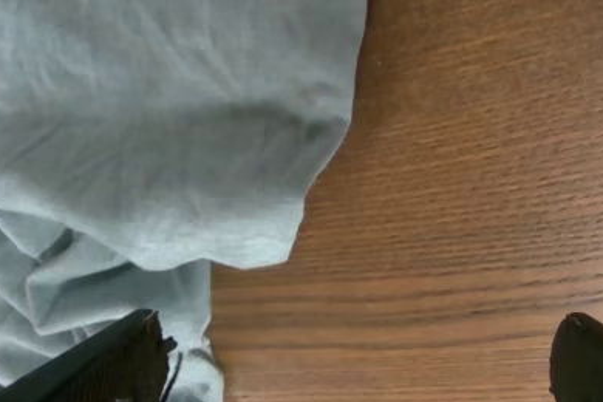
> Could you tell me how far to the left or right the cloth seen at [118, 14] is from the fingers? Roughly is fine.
left by 95 mm
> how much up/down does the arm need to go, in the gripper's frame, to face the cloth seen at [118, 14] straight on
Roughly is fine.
up by 39 mm
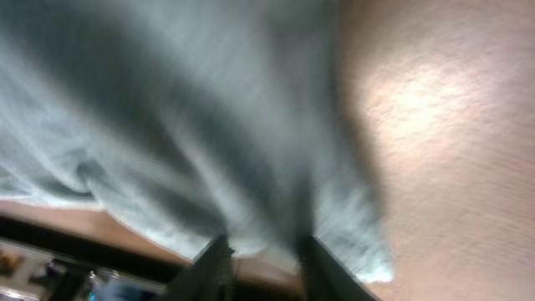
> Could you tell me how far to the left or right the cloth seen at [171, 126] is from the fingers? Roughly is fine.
left by 31 mm
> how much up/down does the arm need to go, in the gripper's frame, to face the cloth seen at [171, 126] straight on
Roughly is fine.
up by 40 mm
